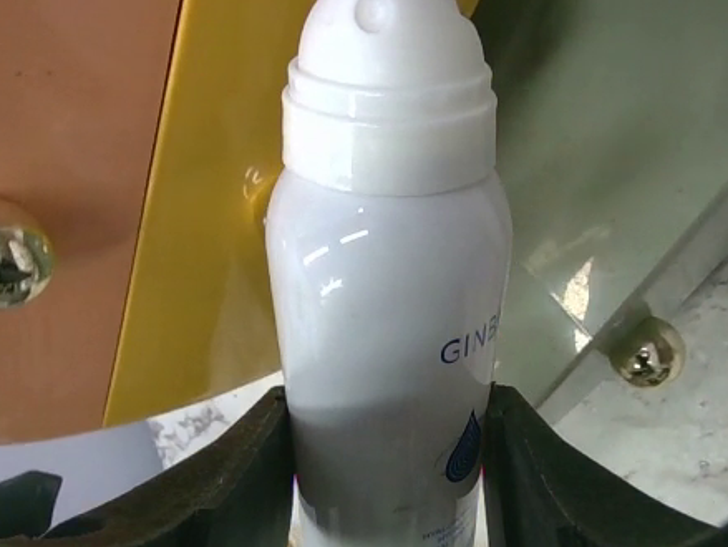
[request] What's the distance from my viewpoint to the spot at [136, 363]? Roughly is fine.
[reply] It's 21 centimeters away.
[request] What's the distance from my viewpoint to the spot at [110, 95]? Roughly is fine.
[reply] It's 13 centimeters away.
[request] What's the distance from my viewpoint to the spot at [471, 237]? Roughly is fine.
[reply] It's 10 centimeters away.
